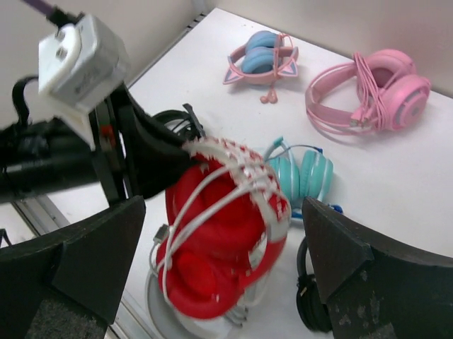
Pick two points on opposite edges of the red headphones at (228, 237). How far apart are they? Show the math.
Physical size ≈ 15.9 cm
Edge pixels: (228, 140), (228, 310)
Size in pixels = 310 - 140 = 170 px
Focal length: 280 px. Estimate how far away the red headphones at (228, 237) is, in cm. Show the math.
Distance = focal length · physical size / size in pixels = 280 · 15.9 / 170 = 26.2 cm
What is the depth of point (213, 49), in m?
0.755
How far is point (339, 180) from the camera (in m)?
0.533
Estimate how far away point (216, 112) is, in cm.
66.1
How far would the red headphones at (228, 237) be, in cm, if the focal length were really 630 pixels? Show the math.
Distance = focal length · physical size / size in pixels = 630 · 15.9 / 170 = 58.9 cm
